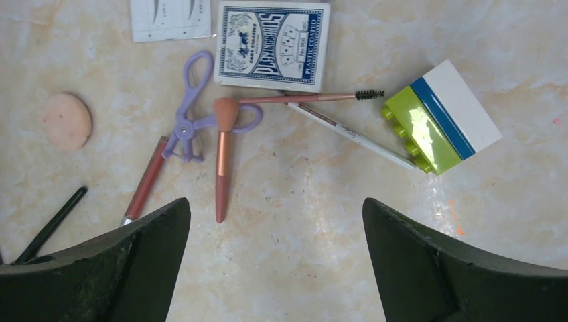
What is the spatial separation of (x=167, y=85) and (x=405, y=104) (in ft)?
0.693

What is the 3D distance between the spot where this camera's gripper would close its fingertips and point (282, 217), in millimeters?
121

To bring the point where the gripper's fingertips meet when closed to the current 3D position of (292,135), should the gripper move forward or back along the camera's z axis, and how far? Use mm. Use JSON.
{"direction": "forward", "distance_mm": 104}

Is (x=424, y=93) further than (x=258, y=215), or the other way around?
(x=258, y=215)

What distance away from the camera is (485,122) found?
0.625 feet

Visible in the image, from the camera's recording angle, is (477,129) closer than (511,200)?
Yes

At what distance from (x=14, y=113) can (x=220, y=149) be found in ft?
0.851

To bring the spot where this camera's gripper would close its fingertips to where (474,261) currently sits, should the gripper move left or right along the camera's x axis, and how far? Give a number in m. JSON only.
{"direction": "right", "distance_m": 0.052}

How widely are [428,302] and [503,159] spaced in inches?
7.45

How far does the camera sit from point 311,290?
10.64 inches

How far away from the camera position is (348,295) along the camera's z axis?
0.861 ft

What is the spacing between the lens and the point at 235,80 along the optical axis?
0.781 ft

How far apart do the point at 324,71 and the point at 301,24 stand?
0.041m

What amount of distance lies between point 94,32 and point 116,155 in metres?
0.122

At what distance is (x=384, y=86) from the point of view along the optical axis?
231 millimetres

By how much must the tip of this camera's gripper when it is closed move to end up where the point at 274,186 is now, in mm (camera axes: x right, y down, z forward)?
(-5, 1, 115)

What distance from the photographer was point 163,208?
12.1cm

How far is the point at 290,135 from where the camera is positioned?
254mm

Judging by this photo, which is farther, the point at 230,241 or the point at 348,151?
the point at 230,241

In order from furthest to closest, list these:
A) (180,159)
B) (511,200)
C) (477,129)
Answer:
(180,159) → (511,200) → (477,129)

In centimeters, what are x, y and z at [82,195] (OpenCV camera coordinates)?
(-21.9, 3.5, 31.0)

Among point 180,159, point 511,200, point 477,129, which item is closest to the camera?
point 477,129

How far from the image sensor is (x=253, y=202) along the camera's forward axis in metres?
0.271

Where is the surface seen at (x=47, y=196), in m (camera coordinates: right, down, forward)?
(-0.271, 0.038, 0.327)

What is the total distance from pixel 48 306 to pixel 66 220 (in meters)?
0.337

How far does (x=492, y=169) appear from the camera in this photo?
22.1 centimetres

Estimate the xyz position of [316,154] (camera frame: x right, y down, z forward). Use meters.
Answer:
(0.028, -0.007, 0.251)
